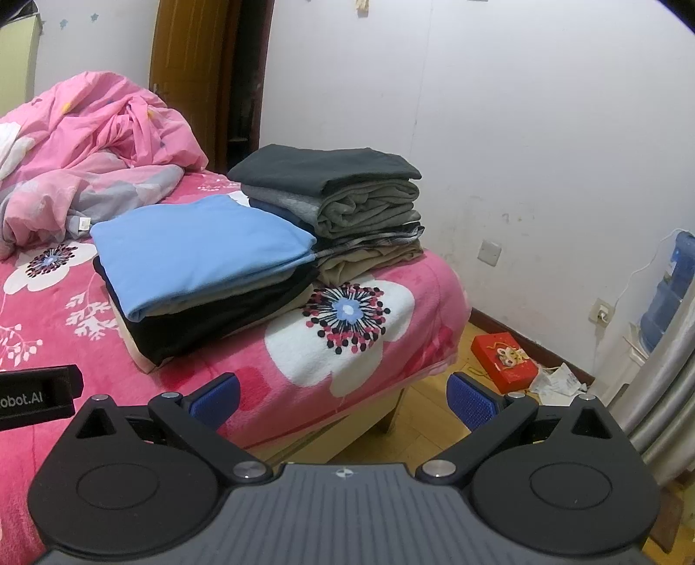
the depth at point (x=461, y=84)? 100.4 centimetres
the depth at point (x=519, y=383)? 96.0 centimetres
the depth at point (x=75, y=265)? 45.2 centimetres
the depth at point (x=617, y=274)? 81.9 centimetres
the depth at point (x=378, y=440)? 76.3 centimetres
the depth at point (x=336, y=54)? 133.8 centimetres
